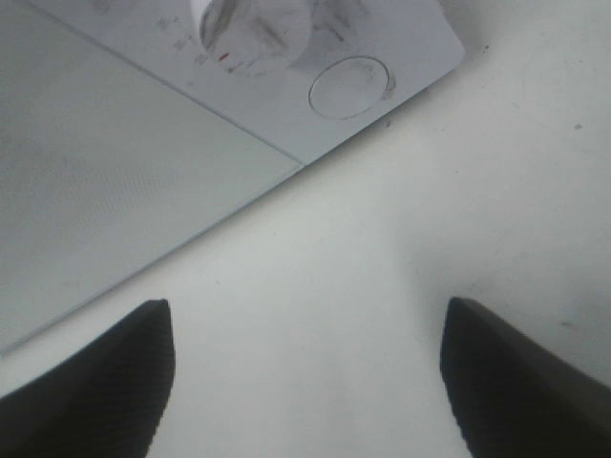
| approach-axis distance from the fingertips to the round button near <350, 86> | 10.8 cm |
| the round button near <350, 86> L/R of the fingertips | right |
